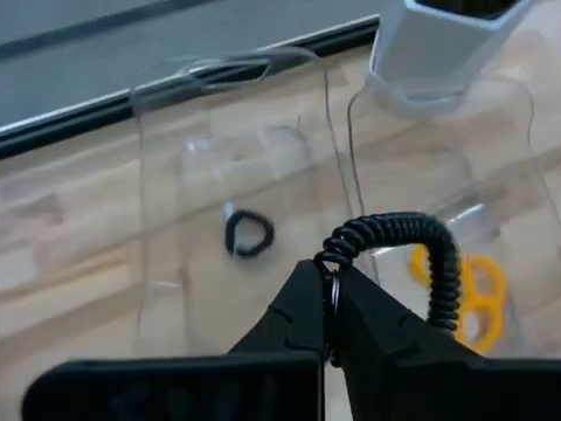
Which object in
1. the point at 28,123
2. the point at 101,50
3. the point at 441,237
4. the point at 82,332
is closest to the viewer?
the point at 441,237

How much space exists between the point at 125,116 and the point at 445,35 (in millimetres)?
341

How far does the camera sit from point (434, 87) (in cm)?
39.4

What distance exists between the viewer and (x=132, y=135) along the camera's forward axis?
1.406ft

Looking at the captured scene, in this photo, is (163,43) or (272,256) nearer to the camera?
(272,256)

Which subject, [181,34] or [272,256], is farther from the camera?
[181,34]

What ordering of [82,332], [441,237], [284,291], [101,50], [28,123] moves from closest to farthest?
1. [284,291]
2. [441,237]
3. [82,332]
4. [28,123]
5. [101,50]

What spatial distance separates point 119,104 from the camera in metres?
0.428

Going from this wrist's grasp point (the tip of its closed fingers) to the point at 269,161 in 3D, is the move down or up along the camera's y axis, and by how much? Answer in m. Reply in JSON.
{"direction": "up", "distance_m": 0.073}

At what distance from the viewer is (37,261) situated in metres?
0.379

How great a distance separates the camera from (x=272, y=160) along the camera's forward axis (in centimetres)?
41.9

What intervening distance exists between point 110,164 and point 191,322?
192 mm

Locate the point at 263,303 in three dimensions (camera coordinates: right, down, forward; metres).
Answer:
(-0.016, 0.090, 0.366)

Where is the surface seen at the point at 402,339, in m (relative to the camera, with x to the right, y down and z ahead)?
(0.021, 0.022, 0.063)

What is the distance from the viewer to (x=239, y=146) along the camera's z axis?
1.392 ft

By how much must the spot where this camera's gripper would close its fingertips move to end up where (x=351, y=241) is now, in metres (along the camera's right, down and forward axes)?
(0.005, -0.011, 0.000)

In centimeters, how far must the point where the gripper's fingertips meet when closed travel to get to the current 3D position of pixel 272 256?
27.5

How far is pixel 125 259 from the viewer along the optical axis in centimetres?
38.0

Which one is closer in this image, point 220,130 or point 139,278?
point 139,278

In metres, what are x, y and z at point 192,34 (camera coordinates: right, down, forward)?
(-0.364, -0.728, 1.585)

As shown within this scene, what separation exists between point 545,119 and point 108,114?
50.8 cm

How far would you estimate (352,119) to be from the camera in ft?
1.436

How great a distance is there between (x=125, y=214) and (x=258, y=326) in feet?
1.191

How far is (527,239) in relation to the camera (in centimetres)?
38.8

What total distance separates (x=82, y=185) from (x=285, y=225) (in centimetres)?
21.9

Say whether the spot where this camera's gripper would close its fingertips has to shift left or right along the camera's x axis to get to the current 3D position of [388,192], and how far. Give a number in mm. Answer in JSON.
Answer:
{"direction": "right", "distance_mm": 102}

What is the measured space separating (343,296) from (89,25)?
6.186 ft
